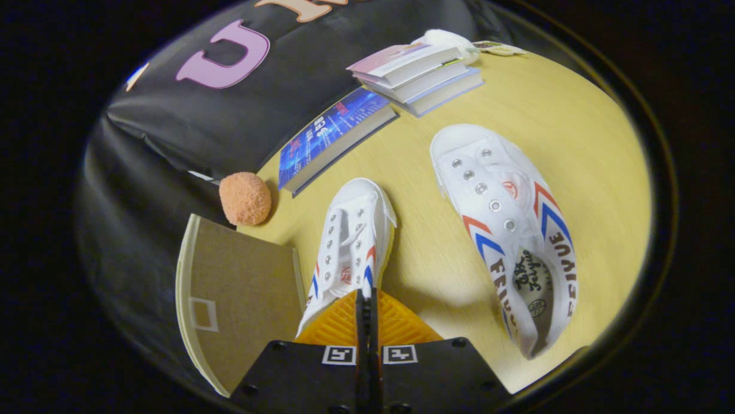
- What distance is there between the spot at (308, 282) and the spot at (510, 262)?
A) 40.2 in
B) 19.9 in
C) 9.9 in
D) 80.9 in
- C
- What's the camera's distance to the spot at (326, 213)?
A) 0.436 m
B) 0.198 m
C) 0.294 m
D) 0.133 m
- C
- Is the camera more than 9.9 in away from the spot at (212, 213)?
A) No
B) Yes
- B
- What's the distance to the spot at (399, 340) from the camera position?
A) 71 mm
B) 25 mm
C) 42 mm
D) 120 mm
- A
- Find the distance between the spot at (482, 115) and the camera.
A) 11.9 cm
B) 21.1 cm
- B
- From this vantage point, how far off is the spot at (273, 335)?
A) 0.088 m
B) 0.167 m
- B
